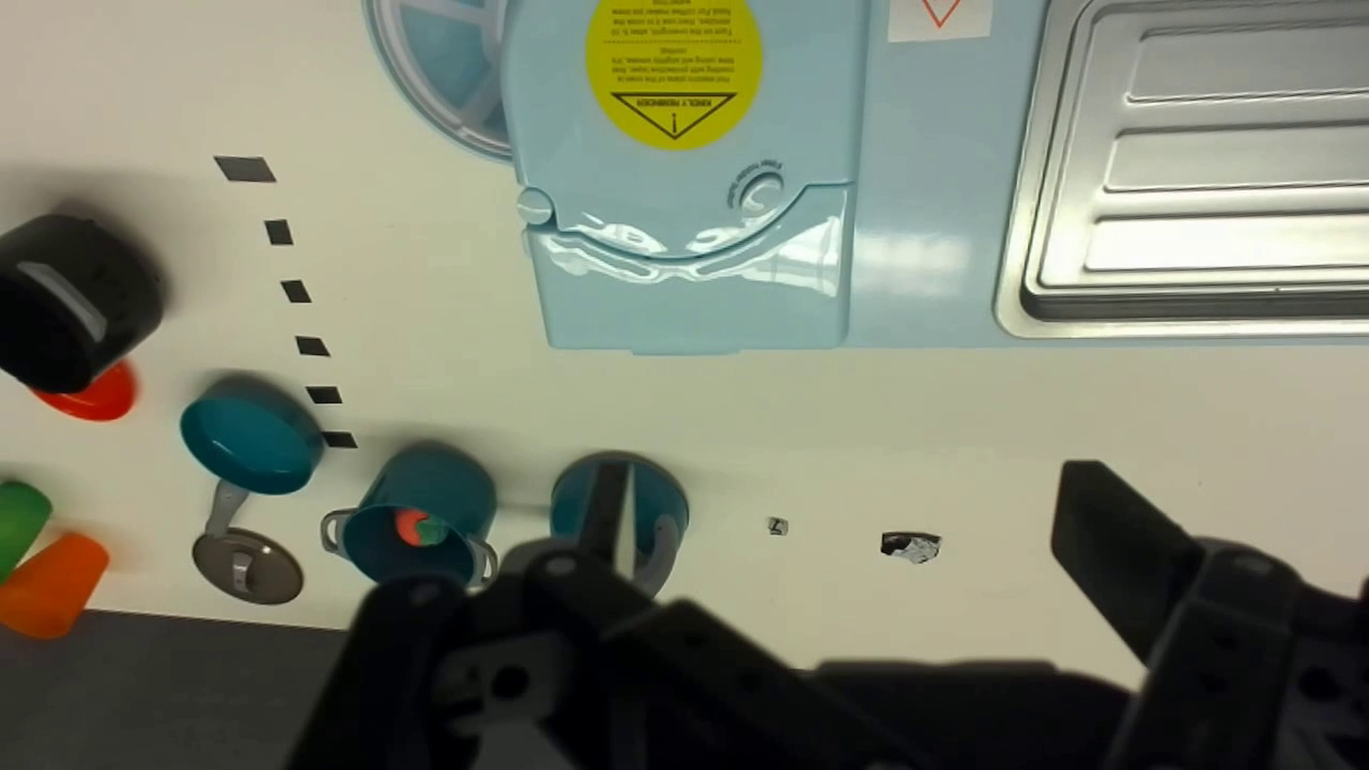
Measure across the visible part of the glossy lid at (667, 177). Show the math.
Real span ≈ 14.0 cm
Edge pixels: (519, 177), (856, 177)
Span in pixels = 856 - 519 = 337 px
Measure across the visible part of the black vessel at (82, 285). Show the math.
Real span ≈ 12.9 cm
Edge pixels: (82, 218), (82, 389)
Span in pixels = 389 - 218 = 171 px
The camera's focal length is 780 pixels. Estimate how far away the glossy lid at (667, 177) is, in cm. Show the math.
Distance from the camera = focal length * real span / span in pixels = 780 * 14.0 / 337 = 32.4 cm
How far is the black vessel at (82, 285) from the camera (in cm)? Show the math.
Distance from the camera = focal length * real span / span in pixels = 780 * 12.9 / 171 = 58.8 cm
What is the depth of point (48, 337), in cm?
56.5
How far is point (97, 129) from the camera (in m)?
0.561
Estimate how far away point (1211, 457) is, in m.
0.643
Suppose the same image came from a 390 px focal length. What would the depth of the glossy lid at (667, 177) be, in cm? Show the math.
Distance from the camera = focal length * real span / span in pixels = 390 * 14.0 / 337 = 16.2 cm
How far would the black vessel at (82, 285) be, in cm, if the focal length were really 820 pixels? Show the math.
Distance from the camera = focal length * real span / span in pixels = 820 * 12.9 / 171 = 61.9 cm
